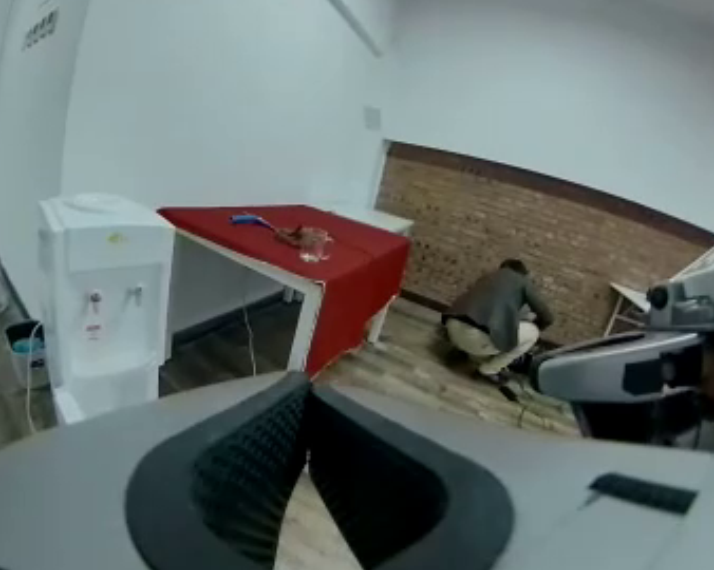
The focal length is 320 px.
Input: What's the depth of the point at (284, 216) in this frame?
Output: 1.45 meters
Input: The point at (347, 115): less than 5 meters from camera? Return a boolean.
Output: True
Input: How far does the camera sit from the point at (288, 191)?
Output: 1.77 meters
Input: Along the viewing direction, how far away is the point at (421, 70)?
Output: 2.30 meters
